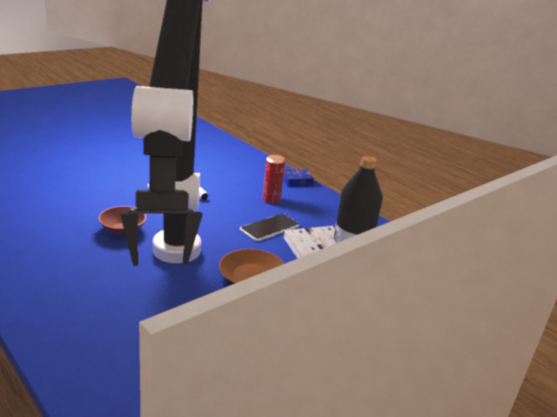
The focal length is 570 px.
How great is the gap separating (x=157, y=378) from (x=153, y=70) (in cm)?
63.1

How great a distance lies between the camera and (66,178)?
1.63 meters

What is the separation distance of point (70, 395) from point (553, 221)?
907 millimetres

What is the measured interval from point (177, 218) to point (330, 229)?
1.382 feet

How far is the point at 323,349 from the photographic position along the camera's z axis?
688 millimetres

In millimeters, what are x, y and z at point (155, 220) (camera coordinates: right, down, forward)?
(-322, 31, 1476)

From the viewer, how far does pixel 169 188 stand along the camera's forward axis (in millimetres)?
962

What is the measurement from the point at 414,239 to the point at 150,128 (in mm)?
468

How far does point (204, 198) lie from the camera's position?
62.85 inches

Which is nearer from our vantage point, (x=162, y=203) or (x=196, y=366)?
(x=196, y=366)

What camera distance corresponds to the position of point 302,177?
1739 millimetres

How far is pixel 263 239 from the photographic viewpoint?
144.2cm

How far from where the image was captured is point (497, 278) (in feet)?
3.24

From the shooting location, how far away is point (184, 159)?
123.2 centimetres

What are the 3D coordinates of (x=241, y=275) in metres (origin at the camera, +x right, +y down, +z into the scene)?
(-0.084, 0.153, 1.288)

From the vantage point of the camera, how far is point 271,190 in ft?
5.25

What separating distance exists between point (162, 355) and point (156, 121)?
0.51 meters

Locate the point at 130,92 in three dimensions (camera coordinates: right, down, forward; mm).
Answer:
(-632, -494, 2401)

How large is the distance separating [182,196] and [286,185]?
0.79m
